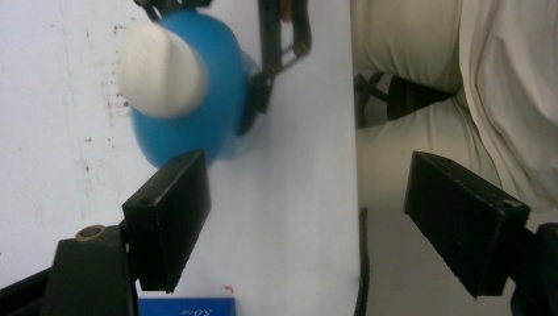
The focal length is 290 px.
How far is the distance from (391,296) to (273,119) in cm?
94.3

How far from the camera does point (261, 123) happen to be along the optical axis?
0.302 metres

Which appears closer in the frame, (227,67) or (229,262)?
(227,67)

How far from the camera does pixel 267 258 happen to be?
31.4cm

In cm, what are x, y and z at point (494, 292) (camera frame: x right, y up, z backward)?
(5.5, -3.5, -7.2)

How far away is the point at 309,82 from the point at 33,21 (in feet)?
0.983

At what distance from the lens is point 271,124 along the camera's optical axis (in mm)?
301

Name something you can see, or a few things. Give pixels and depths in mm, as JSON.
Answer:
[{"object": "white cap", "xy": [161, 70], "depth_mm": 124}]

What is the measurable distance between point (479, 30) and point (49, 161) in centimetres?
57.1

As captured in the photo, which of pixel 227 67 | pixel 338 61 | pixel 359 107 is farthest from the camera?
pixel 359 107

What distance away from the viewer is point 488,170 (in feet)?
1.305

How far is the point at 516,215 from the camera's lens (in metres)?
0.066

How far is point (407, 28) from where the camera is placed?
1.354ft

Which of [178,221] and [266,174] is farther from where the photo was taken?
[266,174]

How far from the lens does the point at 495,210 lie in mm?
68

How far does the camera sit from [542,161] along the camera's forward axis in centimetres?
36.2

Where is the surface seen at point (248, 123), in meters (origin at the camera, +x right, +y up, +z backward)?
(-0.019, 0.022, -0.185)

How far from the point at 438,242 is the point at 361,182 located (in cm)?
36.4
